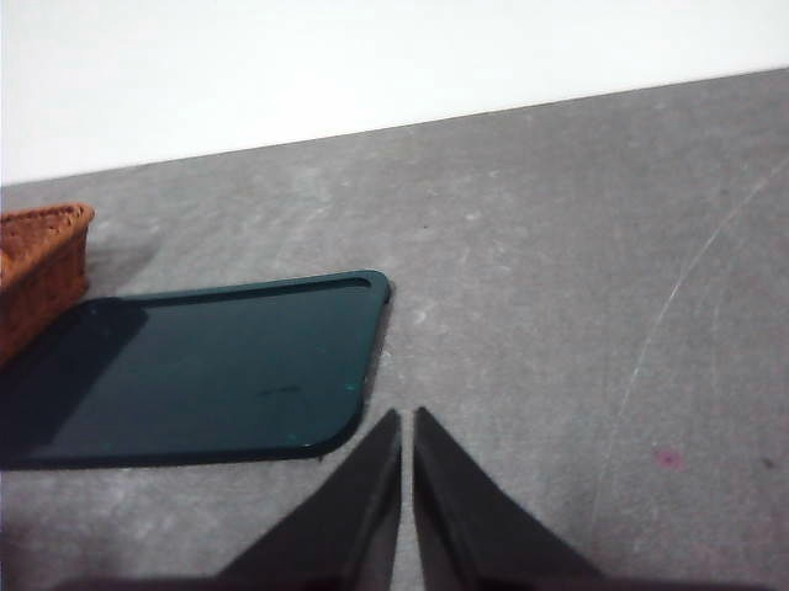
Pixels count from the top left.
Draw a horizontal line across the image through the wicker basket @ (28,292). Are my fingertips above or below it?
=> below
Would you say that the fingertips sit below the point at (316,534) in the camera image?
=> no
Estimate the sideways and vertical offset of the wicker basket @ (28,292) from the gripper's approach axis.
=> 11.0 inches left / 3.0 inches down
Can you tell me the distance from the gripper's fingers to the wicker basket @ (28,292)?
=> 15.9 inches
